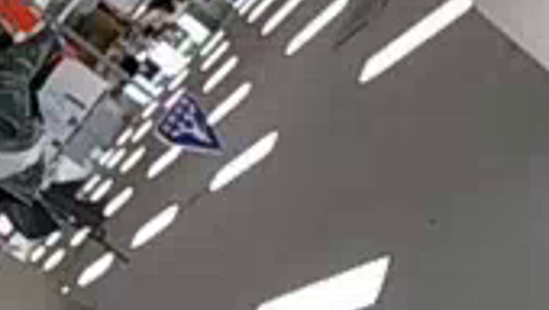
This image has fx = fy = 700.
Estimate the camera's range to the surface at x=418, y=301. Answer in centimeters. around 310.0 centimeters
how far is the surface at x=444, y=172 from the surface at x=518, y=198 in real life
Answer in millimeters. around 675 millimeters
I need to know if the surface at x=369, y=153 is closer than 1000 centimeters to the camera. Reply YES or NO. YES
